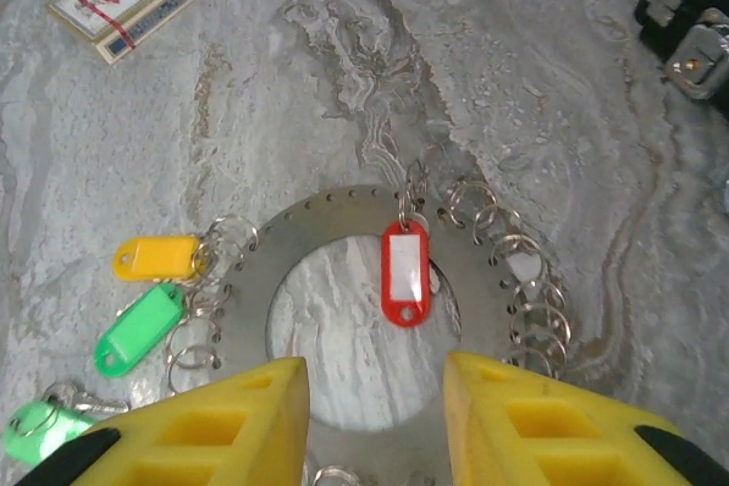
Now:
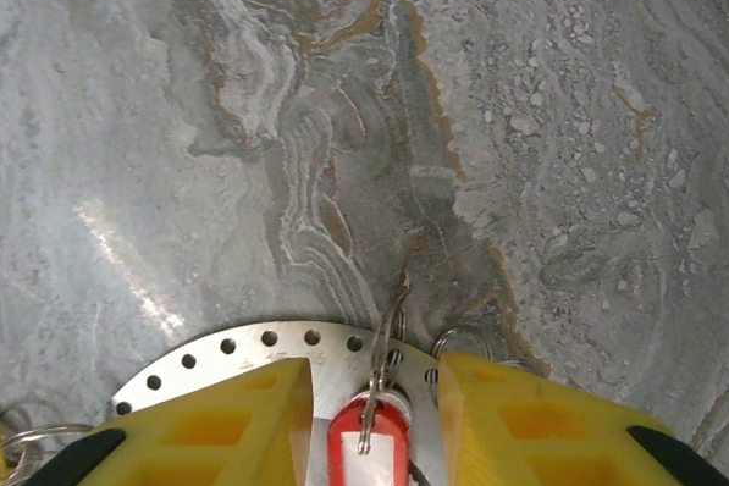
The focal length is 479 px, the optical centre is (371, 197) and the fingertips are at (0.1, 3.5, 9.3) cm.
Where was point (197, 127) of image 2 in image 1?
[326, 107]
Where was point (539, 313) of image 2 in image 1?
[500, 184]
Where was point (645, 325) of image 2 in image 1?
[562, 191]
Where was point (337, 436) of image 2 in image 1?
[387, 238]
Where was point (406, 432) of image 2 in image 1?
[426, 237]
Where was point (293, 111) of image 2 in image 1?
[372, 100]
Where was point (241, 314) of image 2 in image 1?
[338, 186]
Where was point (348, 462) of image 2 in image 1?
[393, 257]
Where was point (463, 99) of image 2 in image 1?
[451, 94]
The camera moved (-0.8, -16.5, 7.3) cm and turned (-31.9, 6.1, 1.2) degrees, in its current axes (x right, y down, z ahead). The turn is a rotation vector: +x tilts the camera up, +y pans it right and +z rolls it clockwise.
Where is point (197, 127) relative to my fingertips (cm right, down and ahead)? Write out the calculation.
In image 1: (326, 107)
Lens distortion: small
Without the rotation = (326, 107) rotated by (31.9, -6.1, -1.2) degrees = (242, -247)
Parallax in y = -247 - 127 = -374 px
Pixels from centre = -247 - 197 = -444 px
Depth = (focal length * move down - pixels from centre * move ahead) / parallax = (479 * (-16.5) - (-444) * 7.3) / (-374) = (-7903.5 - (-3241.2)) / (-374) = -4662.3 / (-374) = 12.5 cm
Right of the camera = (x - centre x) * depth / focal length = (197 - 371) * 12.5 / 479 = -4.5 cm
Down from the camera = (y - centre y) * depth / focal length = (127 - 197) * 12.5 / 479 = -1.8 cm
Offset = (right, down, depth) - fingertips = (-4.5, -1.8, 12.5) - (0.1, 3.5, 9.3) = (-4.6, -5.3, 3.2) cm
If I closed now, would that point be between the fingertips? no
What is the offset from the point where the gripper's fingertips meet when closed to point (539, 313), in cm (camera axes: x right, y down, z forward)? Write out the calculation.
In image 1: (500, 184)
Lens distortion: small
Without the rotation = (500, 184) rotated by (31.9, -6.1, -1.2) degrees = (461, -118)
Parallax in y = -118 - 313 = -431 px
Pixels from centre = -118 - 197 = -315 px
Depth = (focal length * move down - pixels from centre * move ahead) / parallax = (479 * (-16.5) - (-315) * 7.3) / (-431) = (-7903.5 - (-2299.5)) / (-431) = -5604 / (-431) = 13.0 cm
Right of the camera = (x - centre x) * depth / focal length = (539 - 371) * 13.0 / 479 = 4.6 cm
Down from the camera = (y - centre y) * depth / focal length = (313 - 197) * 13.0 / 479 = 3.1 cm
Offset = (right, down, depth) - fingertips = (4.6, 3.1, 13.0) - (0.1, 3.5, 9.3) = (4.5, -0.4, 3.7) cm
If I closed now, would that point be between the fingertips? no
